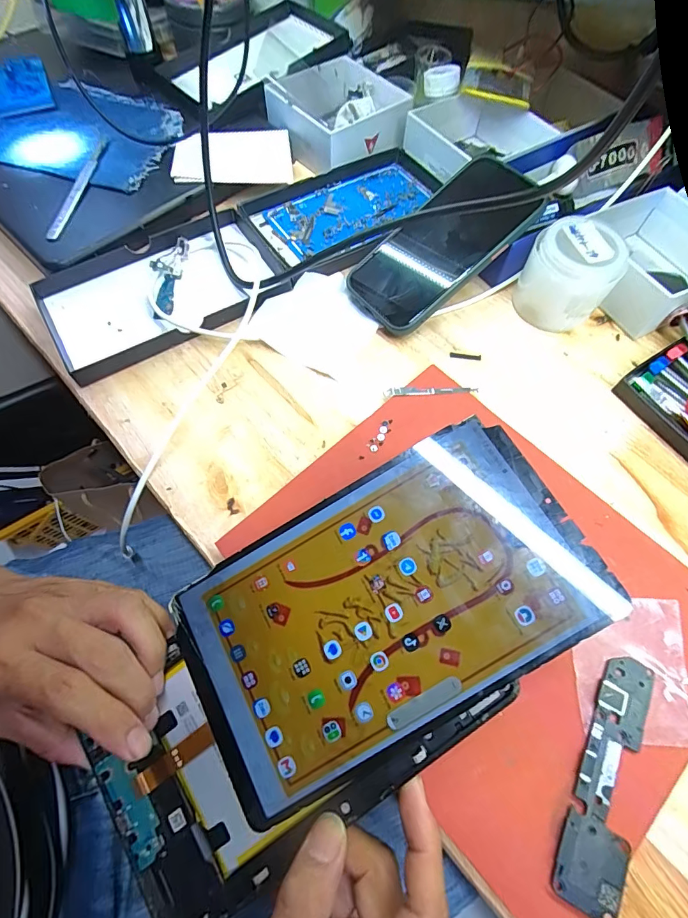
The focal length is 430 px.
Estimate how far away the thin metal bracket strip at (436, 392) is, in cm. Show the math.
Opposite edges: (385, 393), (477, 389)
Actual size ≈ 6.5 cm
Size in pixels = √((477 − 385)² + (393 − 389)²) = 92 px
Depth = focal length × actual size ÷ size in pixels = 430 × 6.5 ÷ 92 = 30.4 cm
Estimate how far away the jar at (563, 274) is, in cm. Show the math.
Opposite edges: (605, 225), (526, 322)
Actual size ≈ 9.4 cm
Size in pixels = √((605 − 526)² + (322 − 225)²) = 125 px
Depth = focal length × actual size ÷ size in pixels = 430 × 9.4 ÷ 125 = 32.3 cm
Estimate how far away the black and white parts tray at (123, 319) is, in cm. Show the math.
Opposite edges: (52, 338), (262, 244)
Actual size ≈ 18.2 cm
Size in pixels = √((262 − 52)² + (338 − 244)²) = 230 px
Depth = focal length × actual size ÷ size in pixels = 430 × 18.2 ÷ 230 = 34.0 cm
